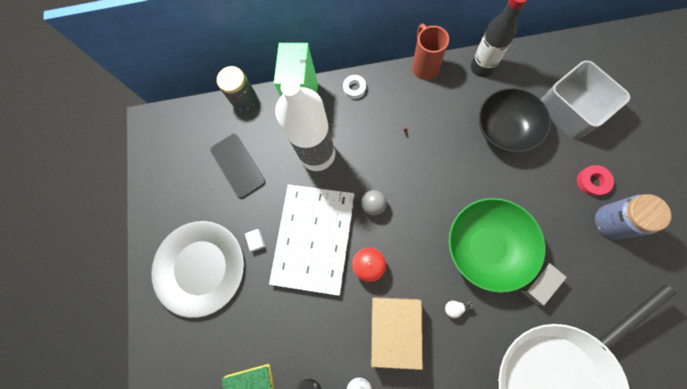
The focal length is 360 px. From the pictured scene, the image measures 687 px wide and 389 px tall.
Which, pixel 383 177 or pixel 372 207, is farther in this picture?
pixel 383 177

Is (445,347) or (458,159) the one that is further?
(458,159)

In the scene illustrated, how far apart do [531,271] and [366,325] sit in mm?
362

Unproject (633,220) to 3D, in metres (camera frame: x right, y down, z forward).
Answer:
(0.553, 0.050, 0.685)

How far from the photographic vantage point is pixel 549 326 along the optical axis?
711 mm

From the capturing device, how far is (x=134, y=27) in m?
0.787

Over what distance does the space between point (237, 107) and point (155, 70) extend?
0.829 ft

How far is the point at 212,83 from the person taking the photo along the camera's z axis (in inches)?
40.51

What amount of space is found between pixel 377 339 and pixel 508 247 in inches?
13.78

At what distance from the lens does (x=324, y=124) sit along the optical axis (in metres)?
0.681

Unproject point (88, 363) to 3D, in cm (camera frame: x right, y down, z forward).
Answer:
(-114.8, 76.1, 161.7)

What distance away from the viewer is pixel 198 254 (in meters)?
0.836

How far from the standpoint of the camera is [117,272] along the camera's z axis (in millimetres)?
1706

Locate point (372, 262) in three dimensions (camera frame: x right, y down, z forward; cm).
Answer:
(6.0, 14.2, 74.3)

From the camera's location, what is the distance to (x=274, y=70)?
101.1 centimetres

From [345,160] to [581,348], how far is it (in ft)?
2.092

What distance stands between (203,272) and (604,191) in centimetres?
91.6

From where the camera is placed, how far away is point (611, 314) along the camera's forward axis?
749mm

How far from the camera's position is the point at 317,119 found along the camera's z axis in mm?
640

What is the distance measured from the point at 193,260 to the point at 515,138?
2.649 feet
